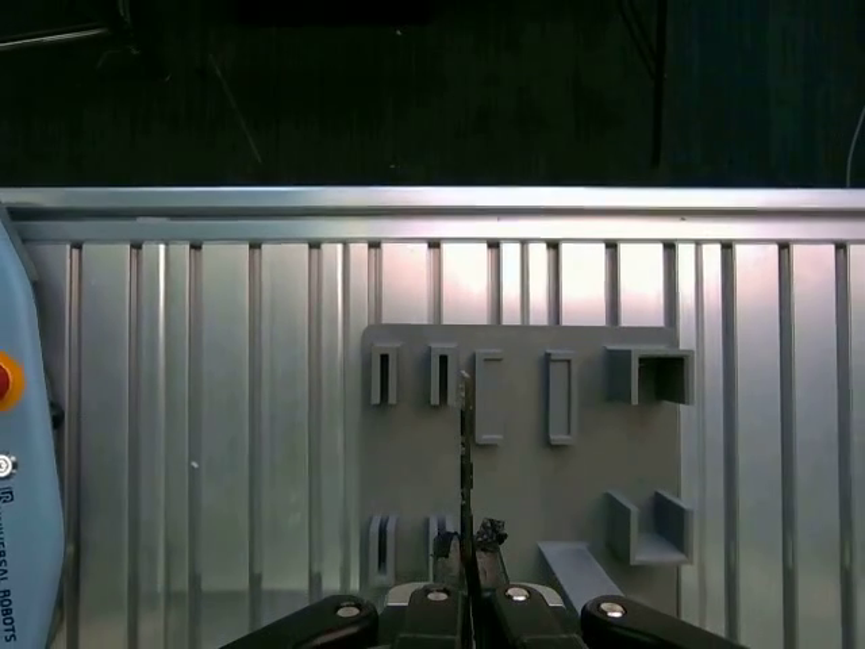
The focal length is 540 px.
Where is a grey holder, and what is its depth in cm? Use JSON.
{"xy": [668, 544], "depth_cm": 32.4}
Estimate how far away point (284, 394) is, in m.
0.352
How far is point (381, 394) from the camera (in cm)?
33.0
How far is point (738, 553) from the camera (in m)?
0.356
